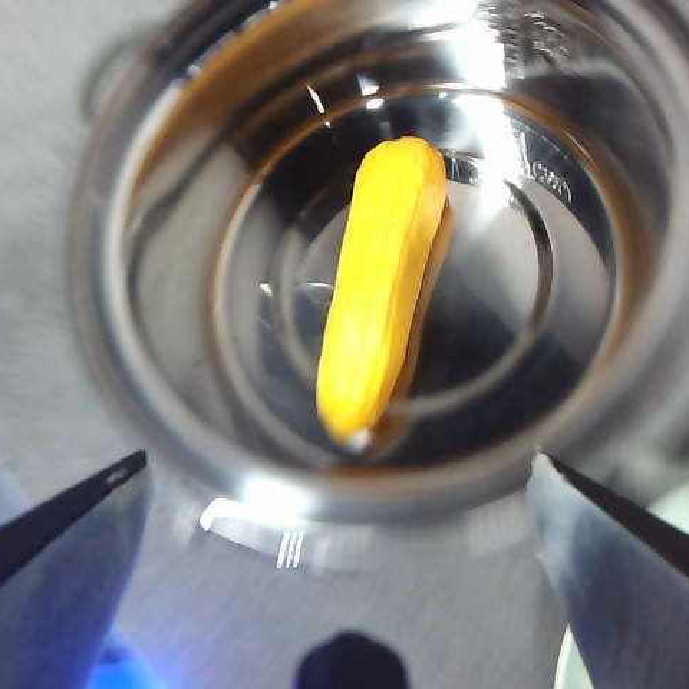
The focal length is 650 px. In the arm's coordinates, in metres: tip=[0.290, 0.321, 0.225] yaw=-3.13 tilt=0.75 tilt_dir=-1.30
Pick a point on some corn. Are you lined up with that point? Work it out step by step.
Corn: at (398, 193)
Where the gripper would land if lowered vertically: (399, 526)
Gap right in the image ≈ -0.002 m
Gap up in the image ≈ 0.136 m
Image right, in the arm's axes = (cos(yaw), sin(yaw)) = (cos(-3.13), sin(-3.13)) = (-1.000, -0.012)
Image up, in the arm's axes = (-sin(yaw), cos(yaw)) = (0.012, -1.000)
Move = gap right × image right + gap up × image up = -0.002 × (-1.000, -0.012) + 0.136 × (0.012, -1.000) = (0.004, -0.136) m
New position = tip + move = (0.290, 0.321) + (0.004, -0.136) = (0.294, 0.185) m
Length of the move = √(0.004² + (-0.136)²) = 0.136 m
Lined up (within 0.02 m)? 0.136 ≥ 0.02, so no
